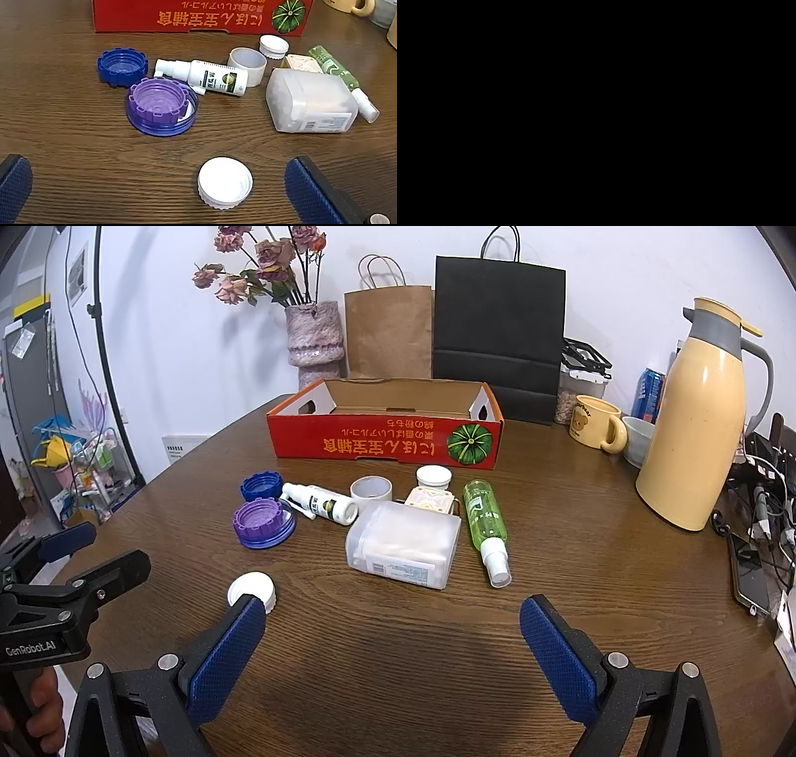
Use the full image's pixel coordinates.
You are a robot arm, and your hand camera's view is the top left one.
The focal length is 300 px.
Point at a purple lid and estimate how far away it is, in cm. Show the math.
Pixel: (162, 104)
Edge pixels: (128, 101), (186, 101)
Span in pixels = 186 − 128 = 58 px
Real span ≈ 5.2 cm
Distance from the camera = focal length × real span / span in pixels = 300 × 5.2 / 58 = 26.9 cm
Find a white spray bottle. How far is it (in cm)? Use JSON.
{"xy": [203, 77], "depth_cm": 29.8}
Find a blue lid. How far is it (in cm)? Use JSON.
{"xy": [122, 65], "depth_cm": 31.9}
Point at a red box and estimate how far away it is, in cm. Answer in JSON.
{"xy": [201, 4], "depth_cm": 38.9}
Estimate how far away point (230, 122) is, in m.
0.276
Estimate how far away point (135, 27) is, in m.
0.402
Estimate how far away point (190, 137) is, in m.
0.257
